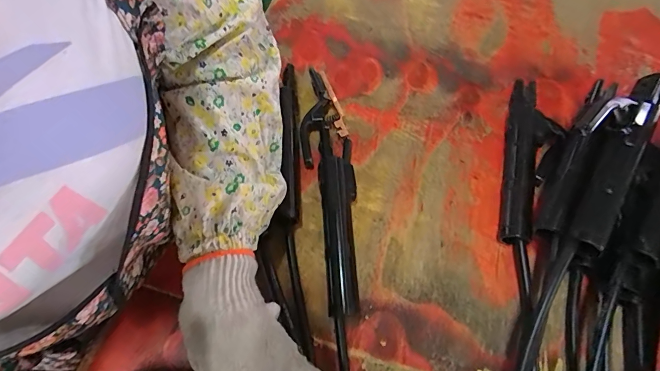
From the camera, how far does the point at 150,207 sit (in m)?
0.233

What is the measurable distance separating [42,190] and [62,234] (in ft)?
0.091

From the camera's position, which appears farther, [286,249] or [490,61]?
[490,61]

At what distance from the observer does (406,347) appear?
33.5 centimetres

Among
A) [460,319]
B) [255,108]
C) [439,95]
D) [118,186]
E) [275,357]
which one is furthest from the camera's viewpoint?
[439,95]

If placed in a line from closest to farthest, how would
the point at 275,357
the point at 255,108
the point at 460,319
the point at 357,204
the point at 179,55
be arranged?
the point at 275,357, the point at 179,55, the point at 255,108, the point at 460,319, the point at 357,204

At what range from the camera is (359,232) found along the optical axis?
378 mm

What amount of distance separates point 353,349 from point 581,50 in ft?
1.514

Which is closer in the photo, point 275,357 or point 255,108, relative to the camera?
point 275,357

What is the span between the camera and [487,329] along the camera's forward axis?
1.117ft

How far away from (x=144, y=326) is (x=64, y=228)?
0.192 metres

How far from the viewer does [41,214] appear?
6.81 inches

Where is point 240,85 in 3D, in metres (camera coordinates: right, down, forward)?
(-0.070, -0.079, 0.290)

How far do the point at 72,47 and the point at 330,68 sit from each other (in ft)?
1.075

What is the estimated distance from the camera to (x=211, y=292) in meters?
0.248

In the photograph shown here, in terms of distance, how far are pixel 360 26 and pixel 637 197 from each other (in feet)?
1.177

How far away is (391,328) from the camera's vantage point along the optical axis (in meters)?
0.342

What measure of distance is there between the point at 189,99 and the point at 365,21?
297mm

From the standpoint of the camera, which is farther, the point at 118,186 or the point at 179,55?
the point at 179,55

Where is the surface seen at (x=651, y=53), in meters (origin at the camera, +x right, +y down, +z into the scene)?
(0.415, -0.171, 0.477)

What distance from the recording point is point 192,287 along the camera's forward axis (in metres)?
0.258

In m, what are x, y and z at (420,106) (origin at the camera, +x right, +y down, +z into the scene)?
(0.107, -0.093, 0.438)

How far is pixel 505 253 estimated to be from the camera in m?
0.365
